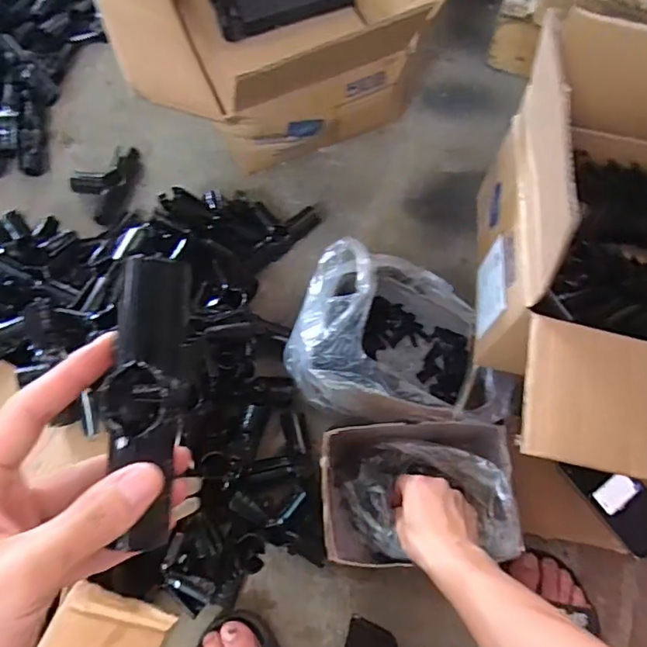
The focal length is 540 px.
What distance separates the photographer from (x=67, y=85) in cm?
91.4

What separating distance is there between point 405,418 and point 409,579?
195 millimetres

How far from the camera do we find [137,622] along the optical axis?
22.14 inches

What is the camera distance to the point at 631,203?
0.65 meters

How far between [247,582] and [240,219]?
47.9cm

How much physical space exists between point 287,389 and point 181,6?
2.113ft

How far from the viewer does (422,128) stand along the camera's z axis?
90.7 cm

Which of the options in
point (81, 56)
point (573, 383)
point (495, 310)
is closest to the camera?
point (573, 383)

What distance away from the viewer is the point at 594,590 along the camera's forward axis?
638mm

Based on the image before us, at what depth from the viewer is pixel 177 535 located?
58.5 cm

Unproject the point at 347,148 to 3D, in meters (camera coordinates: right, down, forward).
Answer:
(0.040, -0.285, 0.880)

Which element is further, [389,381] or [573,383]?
[389,381]

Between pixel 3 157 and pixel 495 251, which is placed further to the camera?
pixel 3 157

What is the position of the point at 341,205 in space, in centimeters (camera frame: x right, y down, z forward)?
(2.8, -18.5, 84.4)

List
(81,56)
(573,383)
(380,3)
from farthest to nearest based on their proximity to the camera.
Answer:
(81,56)
(380,3)
(573,383)

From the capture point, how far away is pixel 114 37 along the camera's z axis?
0.67 metres

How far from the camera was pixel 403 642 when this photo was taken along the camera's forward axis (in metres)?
0.62

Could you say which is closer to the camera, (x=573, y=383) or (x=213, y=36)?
(x=573, y=383)

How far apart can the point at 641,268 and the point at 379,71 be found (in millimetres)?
455

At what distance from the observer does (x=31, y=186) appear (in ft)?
2.82

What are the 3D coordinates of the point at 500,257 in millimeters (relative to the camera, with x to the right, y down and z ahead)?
(202, -75, 615)

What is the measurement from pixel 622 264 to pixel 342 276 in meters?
0.32

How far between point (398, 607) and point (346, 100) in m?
0.69
